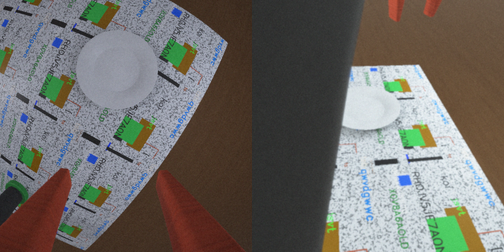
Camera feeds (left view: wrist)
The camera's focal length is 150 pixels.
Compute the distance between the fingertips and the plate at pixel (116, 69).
10.6 in
